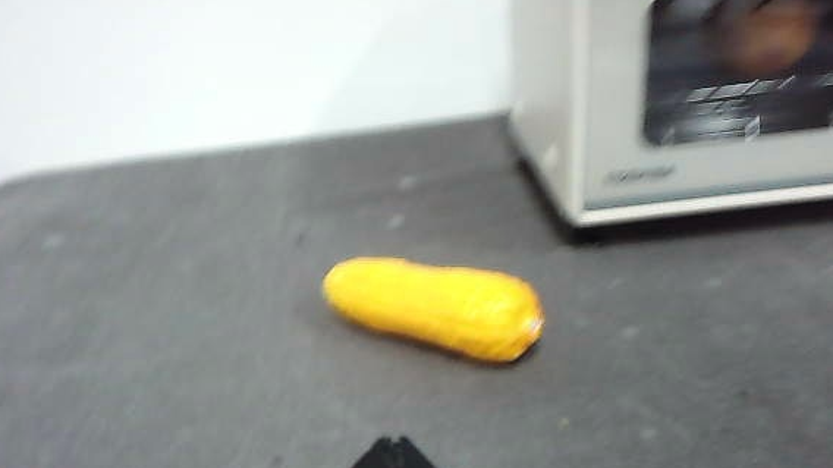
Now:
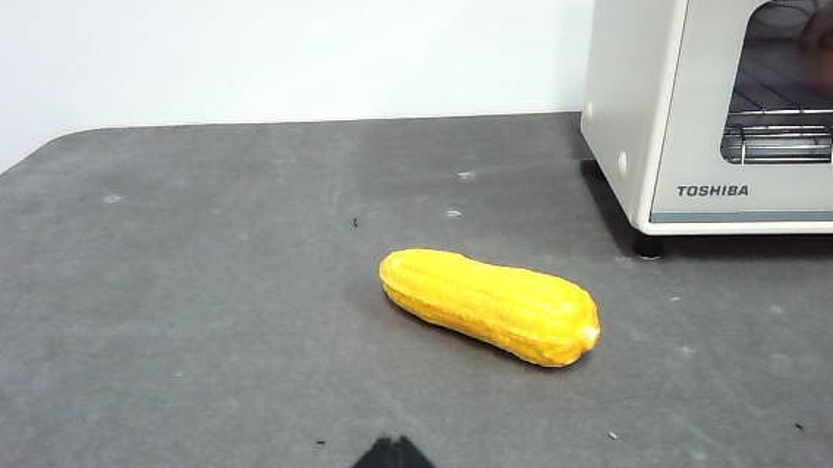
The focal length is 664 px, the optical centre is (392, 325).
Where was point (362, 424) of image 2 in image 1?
[318, 439]
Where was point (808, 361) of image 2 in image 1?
[745, 330]
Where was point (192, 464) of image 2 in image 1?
out of view
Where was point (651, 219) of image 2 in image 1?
[584, 208]
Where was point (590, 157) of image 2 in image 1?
[524, 154]
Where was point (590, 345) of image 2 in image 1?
[534, 337]
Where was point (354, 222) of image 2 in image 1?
[298, 240]
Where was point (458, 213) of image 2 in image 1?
[400, 221]
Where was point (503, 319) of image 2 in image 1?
[448, 319]
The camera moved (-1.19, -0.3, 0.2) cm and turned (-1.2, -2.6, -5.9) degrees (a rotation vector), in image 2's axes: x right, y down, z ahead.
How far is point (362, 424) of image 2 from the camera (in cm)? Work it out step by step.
Same point in image 1: (318, 439)
Lens distortion: small
With the camera's turn undone = (318, 439) rotated by (1.2, 2.6, 5.9) degrees = (338, 418)
Disparity in x = 338 - 362 = -24 px
Pixels from centre = 338 - 392 = -54 px
Depth = (focal length * move right - pixels from centre * move ahead) / disparity = (664 * (-1.19) - (-54) * 0.2) / (-24) = (-790.16 - (-10.8)) / (-24) = -779.36 / (-24) = 32.5 cm
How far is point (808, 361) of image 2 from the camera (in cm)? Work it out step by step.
Same point in image 1: (745, 330)
Lens distortion: small
With the camera's turn undone = (745, 330) rotated by (1.2, 2.6, 5.9) degrees = (783, 355)
Disparity in x = 783 - 808 = -25 px
Pixels from centre = 783 - 392 = 391 px
Depth = (focal length * move right - pixels from centre * move ahead) / disparity = (664 * (-1.19) - 391 * 0.2) / (-25) = (-790.16 - 78.2) / (-25) = -868.36 / (-25) = 34.7 cm
